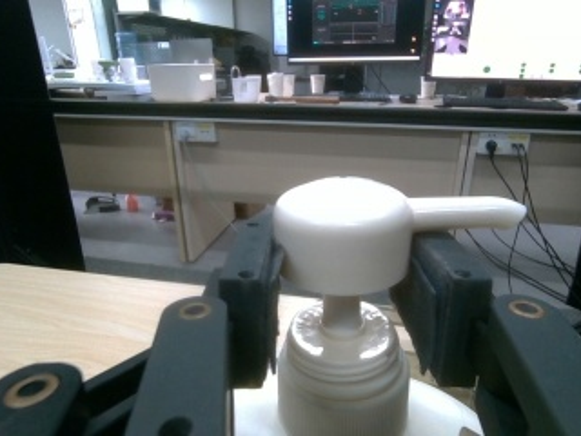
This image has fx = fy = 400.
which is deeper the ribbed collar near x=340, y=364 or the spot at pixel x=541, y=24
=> The spot at pixel x=541, y=24, by depth.
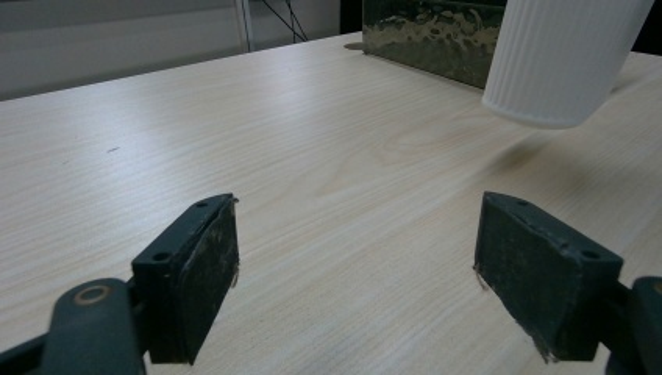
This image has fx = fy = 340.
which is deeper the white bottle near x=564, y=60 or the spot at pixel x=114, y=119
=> The spot at pixel x=114, y=119, by depth.
